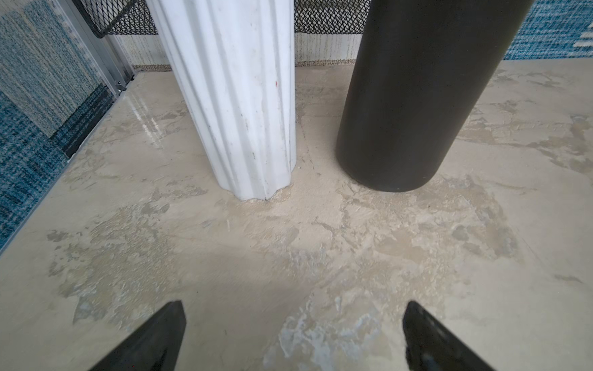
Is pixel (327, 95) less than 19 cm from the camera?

No

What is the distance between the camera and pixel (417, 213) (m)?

0.204 m

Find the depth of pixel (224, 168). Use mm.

185 mm

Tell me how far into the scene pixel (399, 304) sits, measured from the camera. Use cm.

16.1 cm

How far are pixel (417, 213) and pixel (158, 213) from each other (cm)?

23.3 cm

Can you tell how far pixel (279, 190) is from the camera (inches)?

8.6 in

